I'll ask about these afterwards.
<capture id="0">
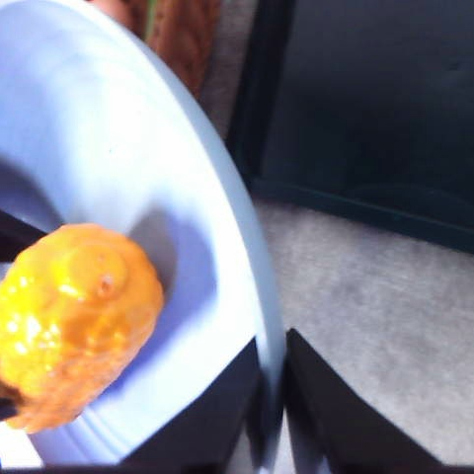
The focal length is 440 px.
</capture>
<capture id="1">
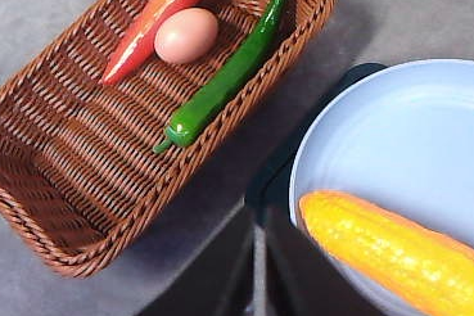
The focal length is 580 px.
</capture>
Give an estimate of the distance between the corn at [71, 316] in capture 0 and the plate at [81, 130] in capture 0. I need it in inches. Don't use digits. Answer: three inches
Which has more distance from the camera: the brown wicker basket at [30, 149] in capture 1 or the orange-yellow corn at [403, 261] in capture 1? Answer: the brown wicker basket
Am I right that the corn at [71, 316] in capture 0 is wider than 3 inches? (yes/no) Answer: no
